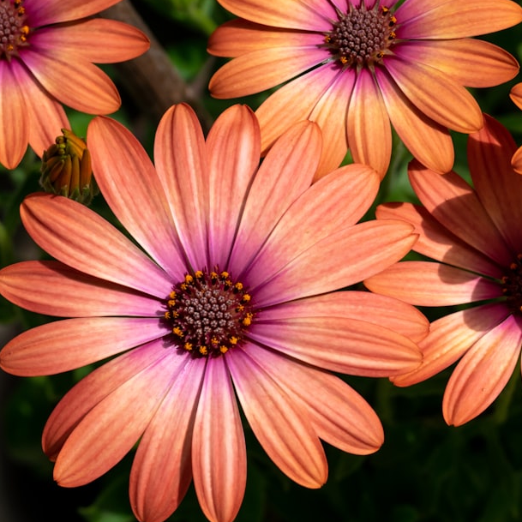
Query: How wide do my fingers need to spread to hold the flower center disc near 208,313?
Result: 0.6 inches
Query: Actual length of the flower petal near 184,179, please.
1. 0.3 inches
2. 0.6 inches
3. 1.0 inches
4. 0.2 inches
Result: 3
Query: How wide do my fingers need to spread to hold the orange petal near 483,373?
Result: 0.3 inches
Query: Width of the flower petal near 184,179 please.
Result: 0.3 inches
